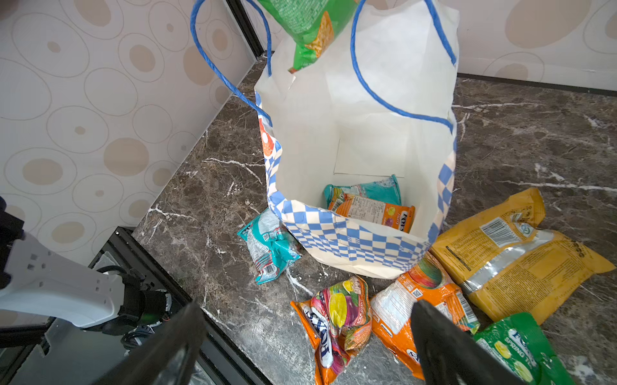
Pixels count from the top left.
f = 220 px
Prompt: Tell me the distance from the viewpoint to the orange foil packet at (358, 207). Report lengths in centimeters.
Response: Roughly 39.6 cm.

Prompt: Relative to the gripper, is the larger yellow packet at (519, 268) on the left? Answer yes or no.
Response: No.

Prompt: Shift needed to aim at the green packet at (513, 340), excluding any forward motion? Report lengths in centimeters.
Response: Right by 25.8 cm, then down by 19.0 cm.

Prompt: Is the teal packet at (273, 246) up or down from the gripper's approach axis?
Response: Down.

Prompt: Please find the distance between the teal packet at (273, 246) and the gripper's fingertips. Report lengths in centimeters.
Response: Roughly 33.9 cm.

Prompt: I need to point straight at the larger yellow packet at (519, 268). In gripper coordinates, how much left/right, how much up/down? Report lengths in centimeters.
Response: Right by 30.3 cm, then down by 14.3 cm.

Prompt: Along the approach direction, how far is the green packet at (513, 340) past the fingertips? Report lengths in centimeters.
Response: Roughly 10.4 cm.

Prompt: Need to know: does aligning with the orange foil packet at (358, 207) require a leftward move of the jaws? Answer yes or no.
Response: No.

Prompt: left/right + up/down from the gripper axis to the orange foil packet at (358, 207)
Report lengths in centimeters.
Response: Right by 9.2 cm, then down by 11.4 cm.

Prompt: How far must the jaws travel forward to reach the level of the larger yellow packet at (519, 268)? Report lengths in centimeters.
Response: Roughly 17.1 cm.

